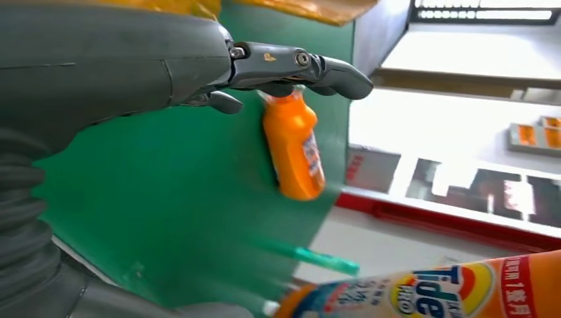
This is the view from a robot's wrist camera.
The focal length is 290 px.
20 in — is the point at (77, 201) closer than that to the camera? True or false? True.
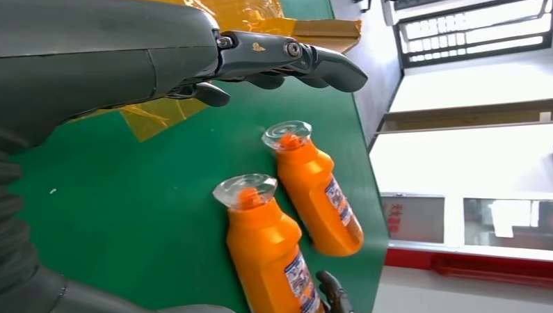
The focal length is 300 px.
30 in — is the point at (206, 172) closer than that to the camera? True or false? True.
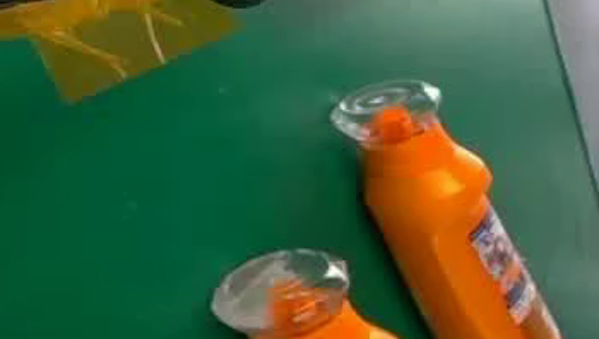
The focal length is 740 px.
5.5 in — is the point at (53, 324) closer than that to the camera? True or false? False.
